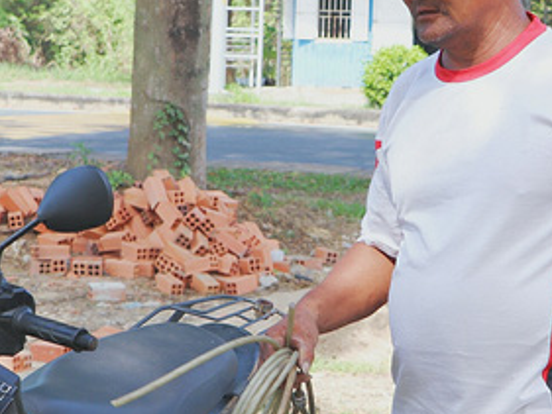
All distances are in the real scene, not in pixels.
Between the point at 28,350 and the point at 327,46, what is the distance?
24010 mm

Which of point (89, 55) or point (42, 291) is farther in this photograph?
point (89, 55)

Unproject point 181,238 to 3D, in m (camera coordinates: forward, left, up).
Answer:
(8.02, 0.59, -0.20)

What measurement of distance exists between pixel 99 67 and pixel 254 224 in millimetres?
24327

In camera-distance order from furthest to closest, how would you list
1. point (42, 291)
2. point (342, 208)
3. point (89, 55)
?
point (89, 55)
point (342, 208)
point (42, 291)

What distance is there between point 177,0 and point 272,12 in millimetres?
21821

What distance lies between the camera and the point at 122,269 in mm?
7812

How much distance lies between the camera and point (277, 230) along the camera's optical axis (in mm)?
9504

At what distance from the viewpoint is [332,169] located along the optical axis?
14527mm

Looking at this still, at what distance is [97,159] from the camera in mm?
12221

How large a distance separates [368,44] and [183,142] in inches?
786

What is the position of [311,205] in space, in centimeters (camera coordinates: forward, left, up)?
(1068, -30, 2)

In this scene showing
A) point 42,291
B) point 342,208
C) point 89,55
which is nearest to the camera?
point 42,291

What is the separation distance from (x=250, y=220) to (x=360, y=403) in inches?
144

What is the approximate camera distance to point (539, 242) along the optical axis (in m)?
2.36

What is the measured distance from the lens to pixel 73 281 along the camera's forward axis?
7736mm

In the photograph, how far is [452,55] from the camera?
2.54 m

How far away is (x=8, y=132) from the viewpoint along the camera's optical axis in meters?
17.0

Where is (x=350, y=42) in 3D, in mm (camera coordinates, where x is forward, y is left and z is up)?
(29317, -1714, 3776)

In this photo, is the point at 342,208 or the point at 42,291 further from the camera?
the point at 342,208

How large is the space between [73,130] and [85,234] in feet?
32.2

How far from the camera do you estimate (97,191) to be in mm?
2410
